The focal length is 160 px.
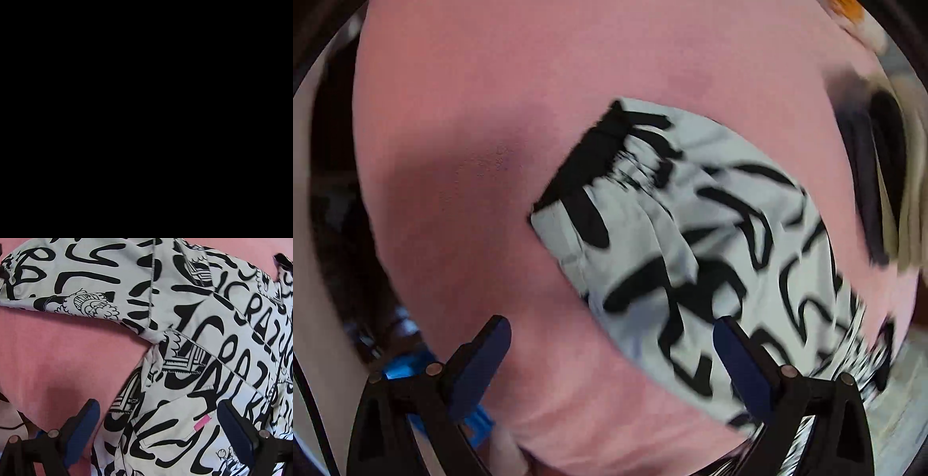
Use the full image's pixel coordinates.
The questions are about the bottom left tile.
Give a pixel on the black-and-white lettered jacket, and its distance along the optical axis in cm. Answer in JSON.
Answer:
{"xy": [209, 338], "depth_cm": 26.1}

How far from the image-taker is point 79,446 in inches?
3.28

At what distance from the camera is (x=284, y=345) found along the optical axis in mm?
327

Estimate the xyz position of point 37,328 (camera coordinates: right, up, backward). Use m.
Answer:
(-0.185, 0.047, -0.223)

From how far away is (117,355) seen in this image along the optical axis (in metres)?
0.247

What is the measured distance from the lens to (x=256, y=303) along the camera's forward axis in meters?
0.282

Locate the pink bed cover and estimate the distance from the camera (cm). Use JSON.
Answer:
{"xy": [49, 364], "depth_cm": 22.7}

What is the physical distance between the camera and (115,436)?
8.41 inches

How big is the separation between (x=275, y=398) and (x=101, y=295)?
0.462m

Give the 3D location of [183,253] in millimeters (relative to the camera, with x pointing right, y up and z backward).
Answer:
(64, 194, -247)

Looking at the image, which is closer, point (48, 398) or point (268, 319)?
point (48, 398)

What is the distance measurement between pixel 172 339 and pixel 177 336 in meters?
0.010

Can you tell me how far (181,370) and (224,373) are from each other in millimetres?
88

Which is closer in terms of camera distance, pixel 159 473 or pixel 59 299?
pixel 59 299

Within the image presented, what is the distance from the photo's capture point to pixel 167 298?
24.8cm

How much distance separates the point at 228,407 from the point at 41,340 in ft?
0.896

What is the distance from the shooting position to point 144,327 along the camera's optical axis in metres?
0.213

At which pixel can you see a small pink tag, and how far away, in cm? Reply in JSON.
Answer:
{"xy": [202, 423], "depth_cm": 26.9}

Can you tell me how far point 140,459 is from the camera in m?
0.244
